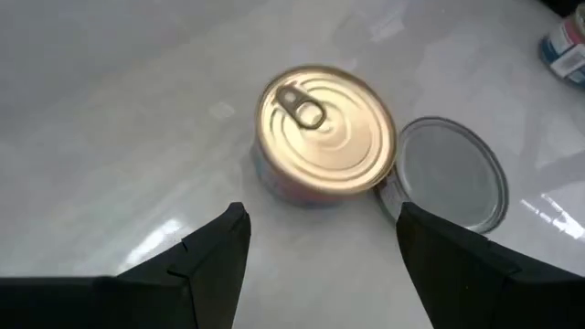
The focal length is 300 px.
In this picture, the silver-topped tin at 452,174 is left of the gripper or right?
Right.

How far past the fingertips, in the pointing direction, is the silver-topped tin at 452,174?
81 mm.

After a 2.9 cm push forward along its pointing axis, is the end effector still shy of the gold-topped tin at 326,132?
Yep.

